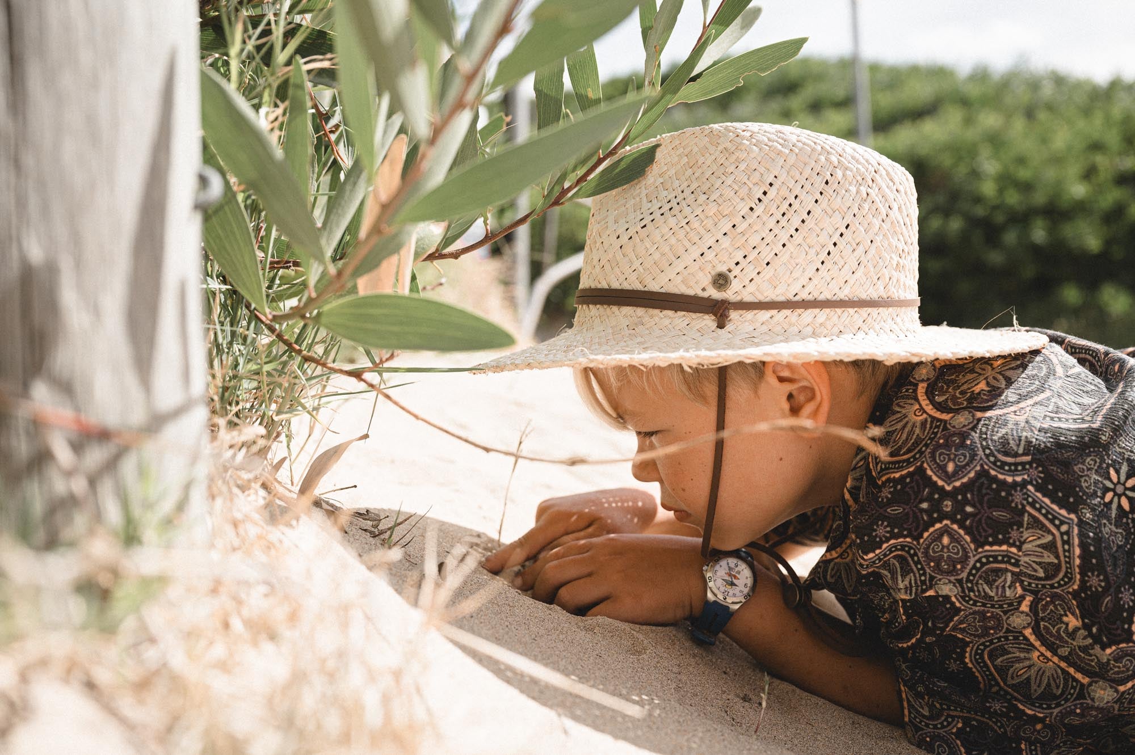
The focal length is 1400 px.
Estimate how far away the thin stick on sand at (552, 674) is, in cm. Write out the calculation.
Endpoints: (438, 627), (644, 716)
True span ≈ 9.5 cm
Span in the image = sqrt((644 - 438)^2 + (716 - 627)^2) = 224 px
Depth = focal length * true span / span in the image = 1400 * 9.5 / 224 = 59.4 cm
